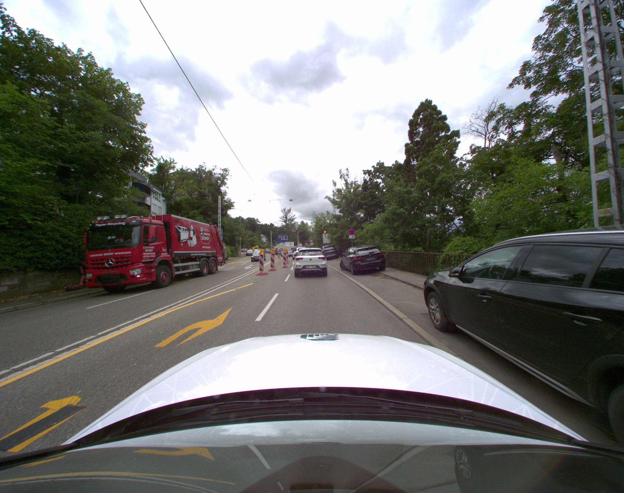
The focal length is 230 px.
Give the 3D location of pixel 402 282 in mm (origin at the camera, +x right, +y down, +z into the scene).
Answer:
(3191, 1358, 8635)

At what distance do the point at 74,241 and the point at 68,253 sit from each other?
573 millimetres

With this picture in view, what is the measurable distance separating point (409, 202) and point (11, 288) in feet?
65.5

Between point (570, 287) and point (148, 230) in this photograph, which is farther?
point (148, 230)

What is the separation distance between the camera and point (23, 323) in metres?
5.77

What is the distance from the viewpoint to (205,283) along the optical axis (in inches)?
450

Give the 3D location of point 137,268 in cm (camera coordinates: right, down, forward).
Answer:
(-772, 97, 1006)

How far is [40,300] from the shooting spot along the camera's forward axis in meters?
8.58

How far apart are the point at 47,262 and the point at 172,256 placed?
4573 mm

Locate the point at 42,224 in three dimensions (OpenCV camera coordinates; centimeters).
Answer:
(-1123, -81, 959)

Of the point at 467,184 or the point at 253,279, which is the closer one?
the point at 253,279

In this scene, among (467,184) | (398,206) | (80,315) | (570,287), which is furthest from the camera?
(467,184)

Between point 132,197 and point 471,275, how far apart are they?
17.8 meters

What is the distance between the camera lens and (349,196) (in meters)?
26.8

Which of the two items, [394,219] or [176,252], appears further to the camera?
[394,219]

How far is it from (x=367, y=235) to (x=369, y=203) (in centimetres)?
850

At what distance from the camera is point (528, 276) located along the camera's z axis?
7.26 feet

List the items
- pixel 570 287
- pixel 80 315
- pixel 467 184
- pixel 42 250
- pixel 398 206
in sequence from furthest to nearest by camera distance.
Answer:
1. pixel 467 184
2. pixel 398 206
3. pixel 42 250
4. pixel 80 315
5. pixel 570 287

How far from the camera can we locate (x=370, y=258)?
39.0 ft

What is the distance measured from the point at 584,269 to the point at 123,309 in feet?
29.9

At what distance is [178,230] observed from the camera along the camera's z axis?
12.4 metres

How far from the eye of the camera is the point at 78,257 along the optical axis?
36.5 ft

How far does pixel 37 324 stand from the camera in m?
5.55
